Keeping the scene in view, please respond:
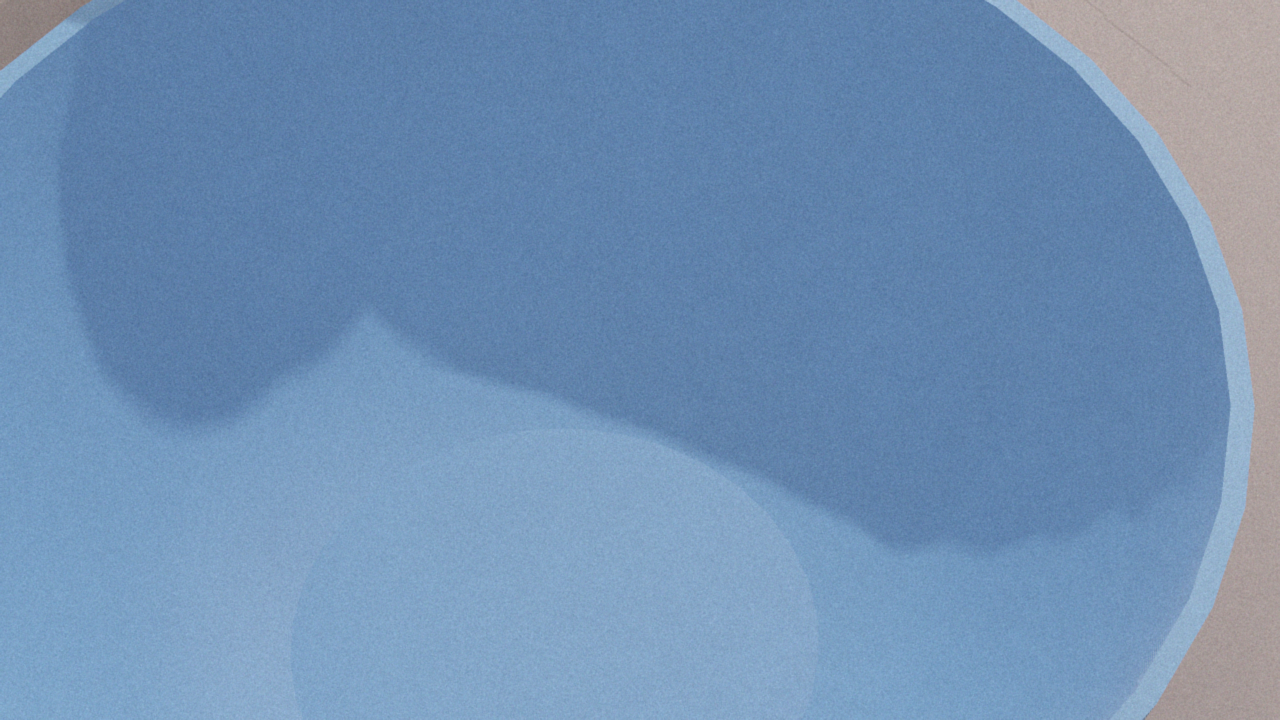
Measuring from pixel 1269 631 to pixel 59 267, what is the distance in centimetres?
17.8

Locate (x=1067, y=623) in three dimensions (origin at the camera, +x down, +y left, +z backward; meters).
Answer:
(0.035, -0.057, -0.505)

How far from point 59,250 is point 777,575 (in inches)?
4.38

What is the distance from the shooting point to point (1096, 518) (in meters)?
0.51

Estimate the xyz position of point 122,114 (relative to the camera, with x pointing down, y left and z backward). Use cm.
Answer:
(-3.5, 7.3, -53.4)

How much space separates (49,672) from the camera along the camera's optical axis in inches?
19.92

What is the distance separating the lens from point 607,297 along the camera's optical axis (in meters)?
0.56

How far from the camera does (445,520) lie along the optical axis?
54.7 cm

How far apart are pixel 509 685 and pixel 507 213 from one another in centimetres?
7.4

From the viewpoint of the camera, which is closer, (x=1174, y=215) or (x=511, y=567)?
(x=1174, y=215)

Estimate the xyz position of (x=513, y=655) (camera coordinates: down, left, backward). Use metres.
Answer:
(0.042, 0.018, -0.532)

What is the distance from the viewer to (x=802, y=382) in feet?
1.81

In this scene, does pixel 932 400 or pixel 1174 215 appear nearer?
pixel 1174 215

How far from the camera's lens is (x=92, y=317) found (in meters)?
0.54

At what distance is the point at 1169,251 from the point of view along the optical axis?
0.50 m

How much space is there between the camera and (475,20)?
0.55m

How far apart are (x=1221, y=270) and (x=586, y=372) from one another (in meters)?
0.11

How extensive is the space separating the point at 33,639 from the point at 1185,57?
0.21m

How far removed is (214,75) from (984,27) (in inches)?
4.33

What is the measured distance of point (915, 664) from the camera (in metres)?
0.53
